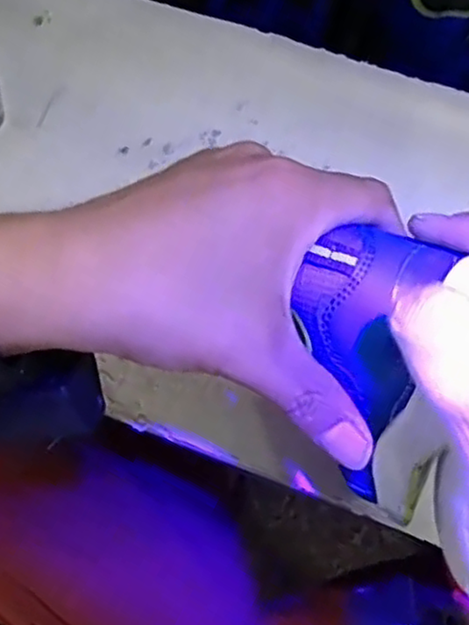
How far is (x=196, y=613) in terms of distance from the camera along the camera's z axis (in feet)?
1.630

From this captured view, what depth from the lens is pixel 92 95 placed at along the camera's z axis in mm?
428

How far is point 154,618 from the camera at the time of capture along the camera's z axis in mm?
493

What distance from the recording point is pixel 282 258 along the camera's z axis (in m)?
0.238

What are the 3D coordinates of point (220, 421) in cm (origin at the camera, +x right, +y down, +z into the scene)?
(-0.9, 6.1, 39.2)

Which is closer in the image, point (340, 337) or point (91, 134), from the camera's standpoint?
point (340, 337)

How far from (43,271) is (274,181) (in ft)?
0.273

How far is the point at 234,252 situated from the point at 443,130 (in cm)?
24.7

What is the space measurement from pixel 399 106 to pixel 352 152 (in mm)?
42

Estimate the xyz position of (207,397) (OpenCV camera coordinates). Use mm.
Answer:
(-17, 47, 391)

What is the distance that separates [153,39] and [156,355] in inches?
10.91

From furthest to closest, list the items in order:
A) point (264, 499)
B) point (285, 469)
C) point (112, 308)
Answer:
1. point (264, 499)
2. point (285, 469)
3. point (112, 308)

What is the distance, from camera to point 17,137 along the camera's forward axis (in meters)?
0.414

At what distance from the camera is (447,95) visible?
0.430m

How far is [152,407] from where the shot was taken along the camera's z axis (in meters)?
0.392

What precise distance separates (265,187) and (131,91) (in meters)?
0.236

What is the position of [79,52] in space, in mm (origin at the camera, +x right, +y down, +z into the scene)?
(-101, -169, 430)

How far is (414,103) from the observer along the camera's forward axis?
43.1 centimetres

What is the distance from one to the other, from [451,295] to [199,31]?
30.6 centimetres

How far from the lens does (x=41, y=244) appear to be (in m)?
0.226

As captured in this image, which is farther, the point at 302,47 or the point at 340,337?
the point at 302,47

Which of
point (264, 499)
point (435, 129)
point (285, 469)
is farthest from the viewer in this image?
point (264, 499)
